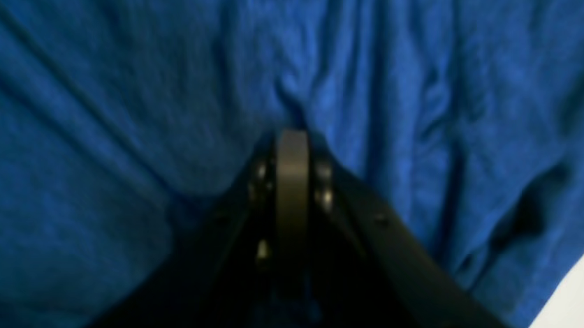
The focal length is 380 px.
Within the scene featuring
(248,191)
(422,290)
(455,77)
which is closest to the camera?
(422,290)

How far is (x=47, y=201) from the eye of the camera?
123 mm

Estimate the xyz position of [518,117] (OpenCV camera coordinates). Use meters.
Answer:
(0.079, -0.016, 0.133)

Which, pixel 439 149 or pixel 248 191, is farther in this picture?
pixel 439 149

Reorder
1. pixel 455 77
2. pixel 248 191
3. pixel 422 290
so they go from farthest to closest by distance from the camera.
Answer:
pixel 455 77
pixel 248 191
pixel 422 290

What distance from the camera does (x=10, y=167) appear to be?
120 millimetres

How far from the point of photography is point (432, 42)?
129 mm

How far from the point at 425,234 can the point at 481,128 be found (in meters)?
0.041

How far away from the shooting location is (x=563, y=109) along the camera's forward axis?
5.34 inches

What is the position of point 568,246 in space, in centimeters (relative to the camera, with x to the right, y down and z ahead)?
(10.3, 3.1, 13.8)

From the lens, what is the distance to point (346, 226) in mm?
85

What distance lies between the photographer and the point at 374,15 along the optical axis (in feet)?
0.415

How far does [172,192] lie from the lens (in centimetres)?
12.0

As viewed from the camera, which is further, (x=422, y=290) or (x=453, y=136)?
(x=453, y=136)

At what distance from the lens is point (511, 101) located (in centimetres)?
13.3

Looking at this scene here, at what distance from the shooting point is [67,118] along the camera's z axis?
121 mm

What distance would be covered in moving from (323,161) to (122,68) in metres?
0.073

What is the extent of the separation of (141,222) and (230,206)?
4.8cm

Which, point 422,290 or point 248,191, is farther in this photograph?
point 248,191

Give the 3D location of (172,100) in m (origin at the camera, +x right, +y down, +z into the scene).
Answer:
(-0.038, -0.020, 0.127)

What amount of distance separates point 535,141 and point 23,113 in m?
0.169

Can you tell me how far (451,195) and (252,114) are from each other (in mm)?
74
